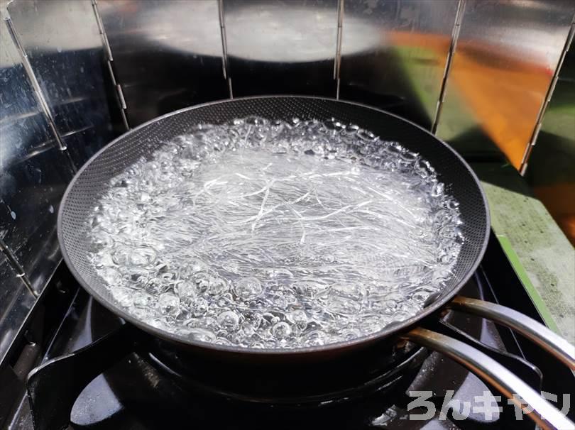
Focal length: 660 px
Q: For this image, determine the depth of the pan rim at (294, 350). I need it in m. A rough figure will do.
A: Maybe 0.37 m.
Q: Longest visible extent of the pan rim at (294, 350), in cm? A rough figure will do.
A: I make the pan rim at (294, 350) about 24 cm.
